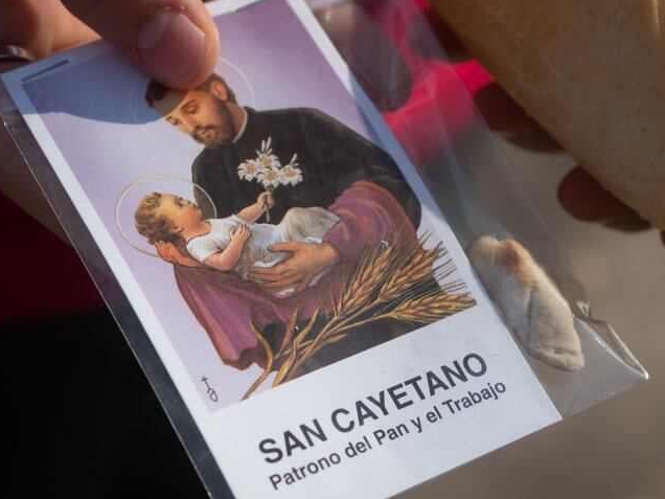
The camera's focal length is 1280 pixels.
- the clear plastic bag near (384, 384) width across: 0.087 m.
- the clear plastic bag near (384, 384) depth (from camera): 0.236 m.
